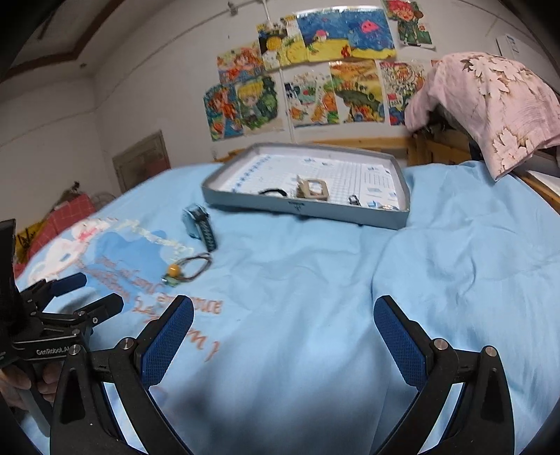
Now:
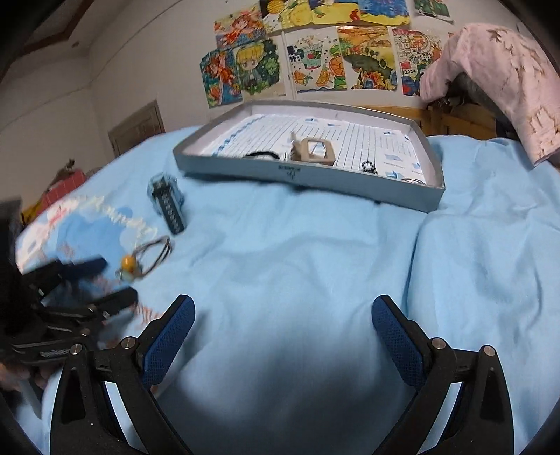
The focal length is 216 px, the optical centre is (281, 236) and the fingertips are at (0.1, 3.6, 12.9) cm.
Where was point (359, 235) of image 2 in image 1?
[347, 247]
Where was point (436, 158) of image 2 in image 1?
[407, 187]
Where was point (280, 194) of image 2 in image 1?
[290, 222]
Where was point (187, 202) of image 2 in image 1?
[215, 227]
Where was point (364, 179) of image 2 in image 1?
[350, 210]
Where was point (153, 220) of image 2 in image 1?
[187, 241]
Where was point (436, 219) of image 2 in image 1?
[400, 232]
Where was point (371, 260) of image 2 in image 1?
[355, 263]
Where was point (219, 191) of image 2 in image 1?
[241, 219]
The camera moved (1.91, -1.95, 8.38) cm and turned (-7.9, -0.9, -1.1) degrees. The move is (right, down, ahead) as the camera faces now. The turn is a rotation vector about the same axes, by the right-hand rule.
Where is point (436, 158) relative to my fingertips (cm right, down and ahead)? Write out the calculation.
In image 1: (407, 187)
Lens distortion: too large to triangulate
Estimated depth ≈ 20.7 cm
Right of the camera ≈ 19.5 cm
Down from the camera ≈ -9.9 cm
From the fingertips = (right, down, depth) - fingertips = (19.5, -9.9, 20.7) - (0.1, 3.6, 12.9) = (19.4, -13.5, 7.8) cm
Between the fingers? no
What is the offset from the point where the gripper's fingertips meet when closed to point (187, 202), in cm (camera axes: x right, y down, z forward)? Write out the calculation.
In image 1: (215, 227)
Lens distortion: too large to triangulate
Estimated depth ≈ 25.8 cm
Right of the camera ≈ -12.3 cm
Down from the camera ≈ -4.5 cm
From the fingertips = (right, down, depth) - fingertips = (-12.3, -4.5, 25.8) - (0.1, 3.6, 12.9) = (-12.4, -8.1, 12.9) cm
Between the fingers? no
